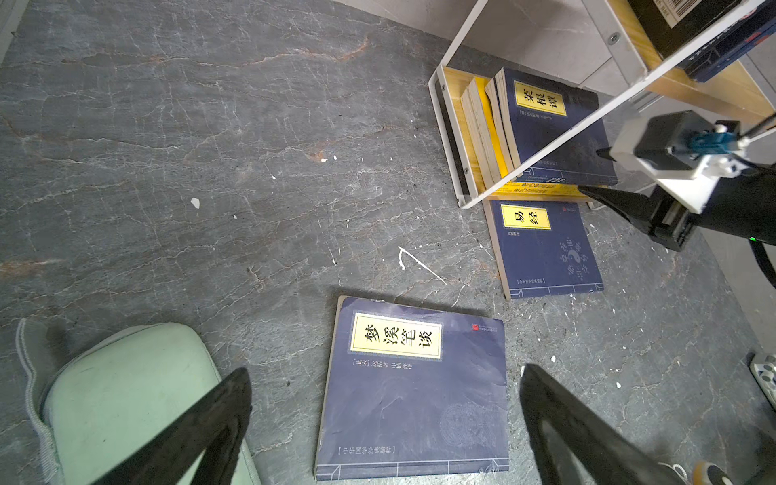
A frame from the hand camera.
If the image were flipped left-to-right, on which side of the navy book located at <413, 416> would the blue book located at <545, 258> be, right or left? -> Left.
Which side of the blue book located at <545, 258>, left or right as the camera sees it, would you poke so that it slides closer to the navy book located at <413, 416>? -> Right.
